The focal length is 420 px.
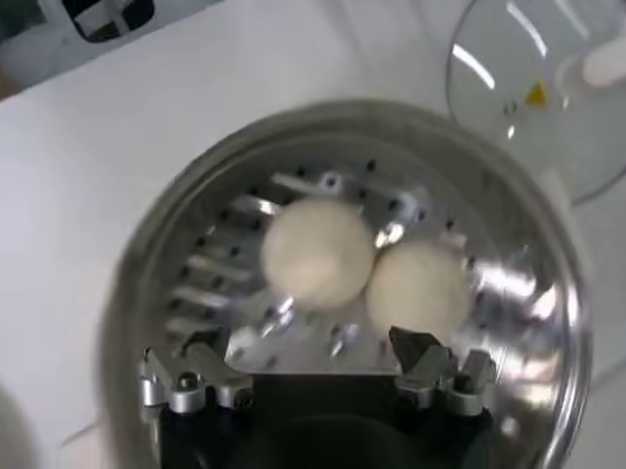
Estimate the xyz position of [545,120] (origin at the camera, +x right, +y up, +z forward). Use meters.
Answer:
(0.285, 0.141, 0.528)

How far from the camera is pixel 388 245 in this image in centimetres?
32.2

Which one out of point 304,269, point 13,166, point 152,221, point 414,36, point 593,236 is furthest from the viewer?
point 593,236

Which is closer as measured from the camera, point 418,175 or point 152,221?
point 152,221

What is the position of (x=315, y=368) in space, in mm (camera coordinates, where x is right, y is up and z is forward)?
(1, -101, 314)

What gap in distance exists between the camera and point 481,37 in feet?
1.662

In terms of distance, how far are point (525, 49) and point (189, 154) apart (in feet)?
1.390

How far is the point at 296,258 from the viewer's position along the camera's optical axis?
0.897ft

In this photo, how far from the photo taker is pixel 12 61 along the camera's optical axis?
0.836m

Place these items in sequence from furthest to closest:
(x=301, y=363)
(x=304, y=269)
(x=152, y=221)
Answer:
(x=301, y=363)
(x=304, y=269)
(x=152, y=221)

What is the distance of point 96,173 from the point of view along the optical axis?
0.408 m

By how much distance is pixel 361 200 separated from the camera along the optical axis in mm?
316

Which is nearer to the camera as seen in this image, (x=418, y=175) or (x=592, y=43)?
(x=418, y=175)

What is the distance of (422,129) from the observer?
0.255m

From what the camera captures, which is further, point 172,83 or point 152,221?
point 172,83

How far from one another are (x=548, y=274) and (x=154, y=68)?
1.314 ft

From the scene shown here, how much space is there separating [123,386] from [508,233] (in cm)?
28.0

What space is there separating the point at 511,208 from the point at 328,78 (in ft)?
0.854

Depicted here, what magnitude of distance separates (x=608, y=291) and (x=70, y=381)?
2.135 feet

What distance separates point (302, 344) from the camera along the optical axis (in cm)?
31.0

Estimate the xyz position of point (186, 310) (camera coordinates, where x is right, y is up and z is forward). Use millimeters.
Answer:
(-89, -53, 289)

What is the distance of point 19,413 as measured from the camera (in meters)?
0.393
